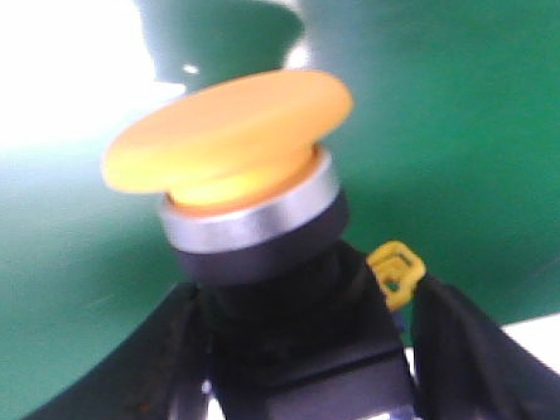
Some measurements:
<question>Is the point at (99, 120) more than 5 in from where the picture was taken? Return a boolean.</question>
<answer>True</answer>
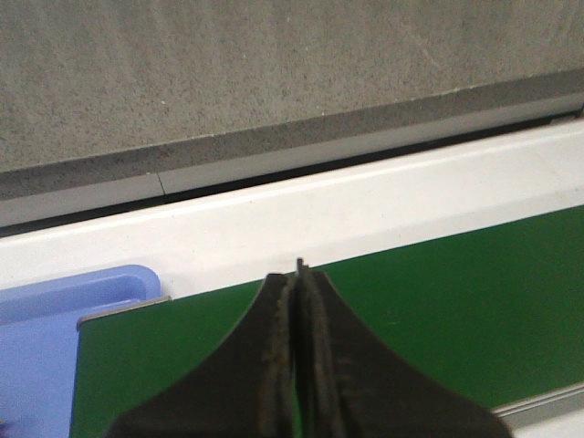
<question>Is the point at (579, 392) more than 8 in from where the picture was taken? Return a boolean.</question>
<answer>True</answer>
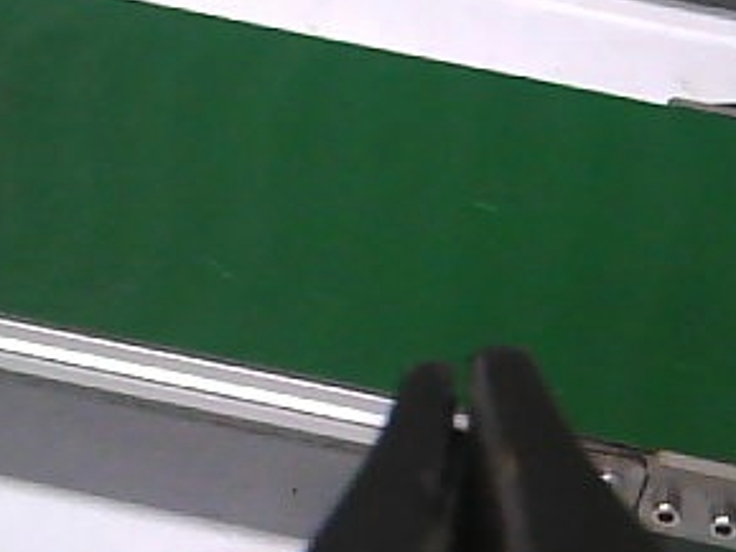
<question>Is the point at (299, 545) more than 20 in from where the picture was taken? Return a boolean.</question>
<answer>False</answer>
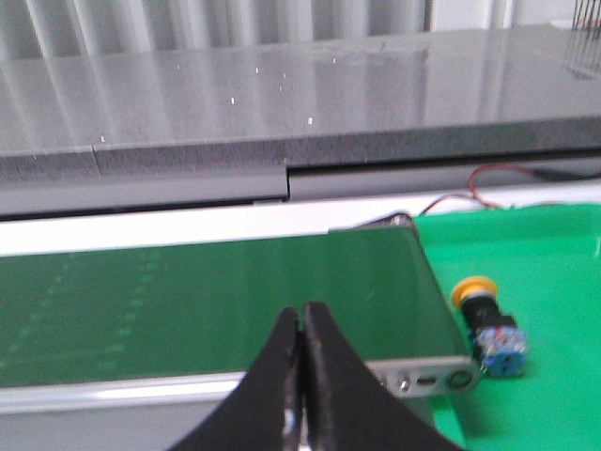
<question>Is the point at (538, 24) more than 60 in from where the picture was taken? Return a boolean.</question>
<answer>False</answer>
